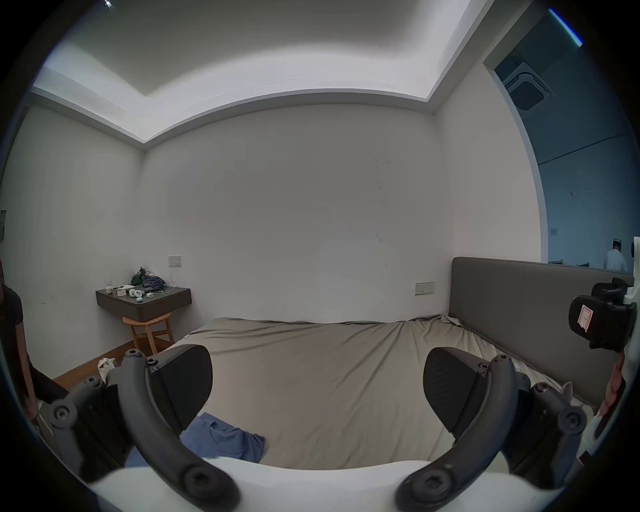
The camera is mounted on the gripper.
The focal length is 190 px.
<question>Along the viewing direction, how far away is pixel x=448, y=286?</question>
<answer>Around 4.4 ft.</answer>
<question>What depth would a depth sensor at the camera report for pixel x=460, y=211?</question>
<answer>Around 4.0 ft.</answer>
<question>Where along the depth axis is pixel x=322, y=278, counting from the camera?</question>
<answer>Around 4.6 ft.</answer>
